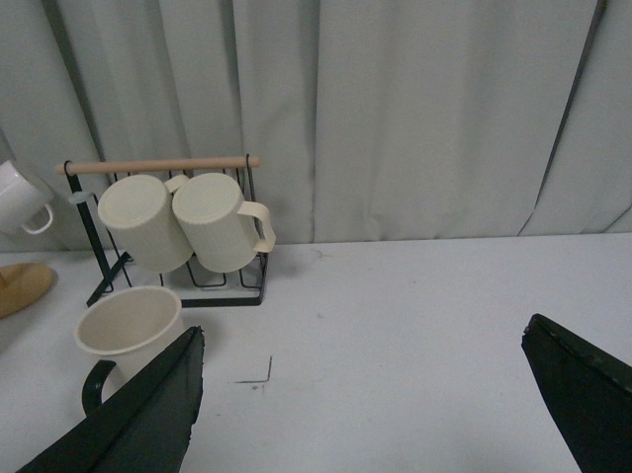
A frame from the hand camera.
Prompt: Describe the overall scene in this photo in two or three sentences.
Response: Several off-white mugs are on or around a white tabletop, with a black wire rack topped by a wooden bar toward the left. A pale grey curtain hangs behind the table, and part of a round wooden base shows at the left edge. Two dark gripper fingers reach in from the lower part of the view.

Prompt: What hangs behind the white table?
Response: A pale grey curtain

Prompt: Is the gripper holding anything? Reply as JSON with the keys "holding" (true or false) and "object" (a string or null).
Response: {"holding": false, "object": null}

Prompt: For my depth test, please say which of the point at (367, 323) and the cup located at (127, 324) is the farther object. Answer in a sentence.
Response: Between the point at (367, 323) and the cup located at (127, 324), the object deeper in the scene is the point at (367, 323).

Prompt: Camera-to-point at (481, 59) range in centimetres? Answer in a sentence.
Response: The picture puts the point at (481, 59) at a depth of 47.9cm.

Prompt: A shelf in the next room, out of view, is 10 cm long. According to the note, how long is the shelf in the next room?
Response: 10 cm

